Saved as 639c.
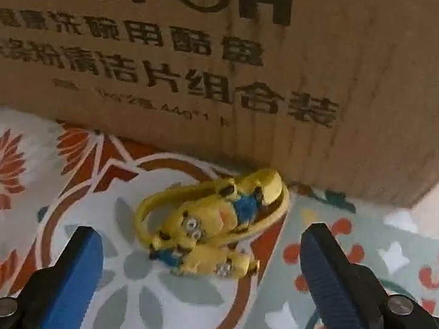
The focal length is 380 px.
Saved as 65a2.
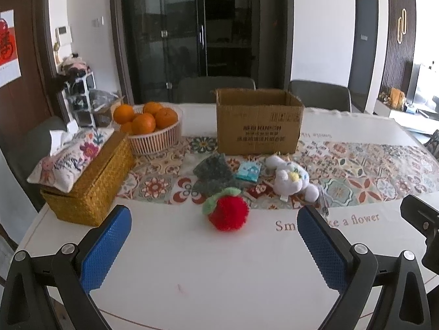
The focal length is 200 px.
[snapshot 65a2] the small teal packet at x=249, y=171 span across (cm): 5
